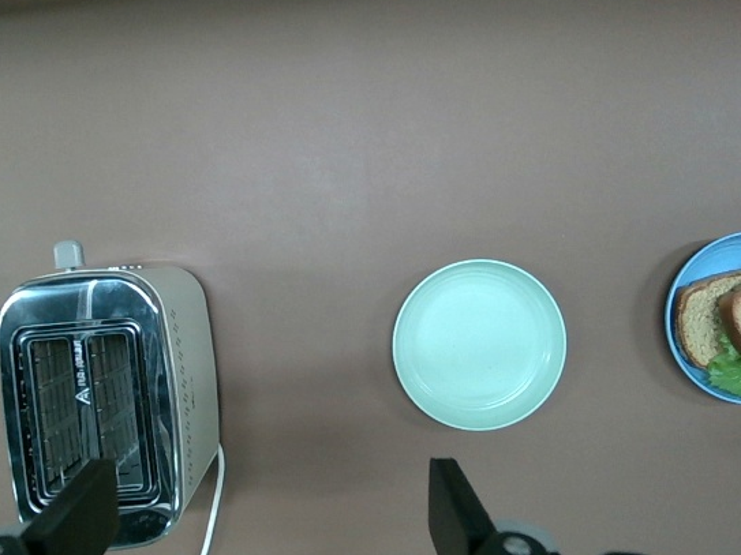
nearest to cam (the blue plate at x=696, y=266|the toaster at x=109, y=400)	the toaster
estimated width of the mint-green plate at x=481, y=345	20.1 centimeters
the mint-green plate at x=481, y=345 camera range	62.1 centimeters
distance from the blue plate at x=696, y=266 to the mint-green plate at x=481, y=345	26.1 centimeters
